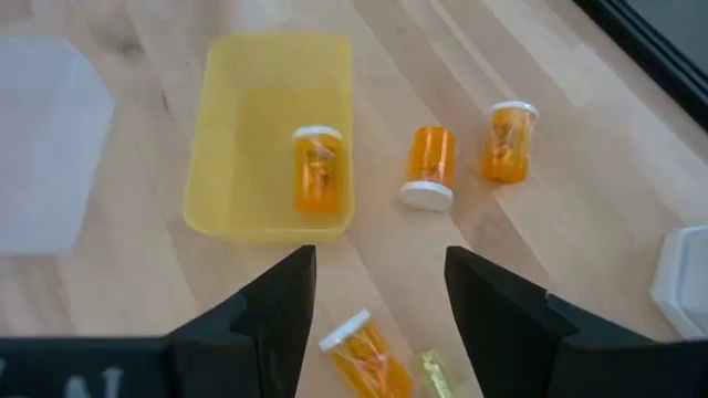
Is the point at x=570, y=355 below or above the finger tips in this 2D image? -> below
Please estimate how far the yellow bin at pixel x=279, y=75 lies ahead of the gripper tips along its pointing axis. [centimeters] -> around 28.8 cm
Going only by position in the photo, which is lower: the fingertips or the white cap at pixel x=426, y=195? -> the fingertips
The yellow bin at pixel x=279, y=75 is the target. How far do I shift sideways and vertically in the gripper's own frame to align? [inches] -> 3.4 in to the left, 1.8 in up
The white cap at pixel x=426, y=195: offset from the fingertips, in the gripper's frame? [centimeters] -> 5.2 cm to the right, 5.0 cm down, 19.6 cm forward
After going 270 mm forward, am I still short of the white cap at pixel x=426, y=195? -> no
